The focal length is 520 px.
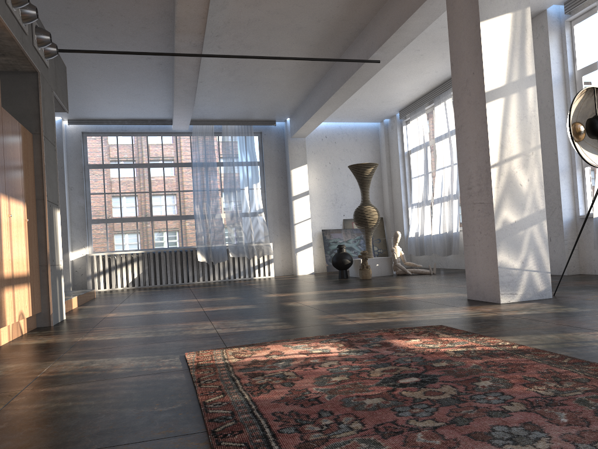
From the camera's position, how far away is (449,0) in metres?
5.44

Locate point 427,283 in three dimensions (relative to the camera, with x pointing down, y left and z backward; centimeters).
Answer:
(72, -162, -786)

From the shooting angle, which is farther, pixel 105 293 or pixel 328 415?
pixel 105 293

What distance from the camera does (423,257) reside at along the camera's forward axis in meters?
12.7

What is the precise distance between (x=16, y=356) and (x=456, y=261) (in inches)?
358

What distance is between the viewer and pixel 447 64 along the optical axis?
9.82 m

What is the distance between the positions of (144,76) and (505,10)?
6.68 metres

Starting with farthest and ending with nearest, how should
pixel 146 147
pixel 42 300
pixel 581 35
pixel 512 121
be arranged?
pixel 146 147 → pixel 581 35 → pixel 42 300 → pixel 512 121

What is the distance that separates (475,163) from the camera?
5.15m

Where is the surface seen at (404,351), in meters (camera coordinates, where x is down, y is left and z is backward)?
(0.65, -0.48, -2.94)

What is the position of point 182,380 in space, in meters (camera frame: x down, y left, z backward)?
(0.74, 0.71, -2.66)

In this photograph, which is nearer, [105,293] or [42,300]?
[42,300]

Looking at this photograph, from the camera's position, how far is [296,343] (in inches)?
132

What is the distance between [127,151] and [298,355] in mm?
10837

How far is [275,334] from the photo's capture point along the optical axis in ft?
12.9

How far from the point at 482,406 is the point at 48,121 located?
5.70 metres

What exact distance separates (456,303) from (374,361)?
263 centimetres

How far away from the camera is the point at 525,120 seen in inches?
199

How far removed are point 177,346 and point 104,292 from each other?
27.9ft

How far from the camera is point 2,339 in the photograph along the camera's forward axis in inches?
171

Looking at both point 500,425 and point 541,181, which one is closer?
point 500,425

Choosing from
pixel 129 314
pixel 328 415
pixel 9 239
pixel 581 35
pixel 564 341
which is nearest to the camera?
pixel 328 415

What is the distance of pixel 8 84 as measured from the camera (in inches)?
215
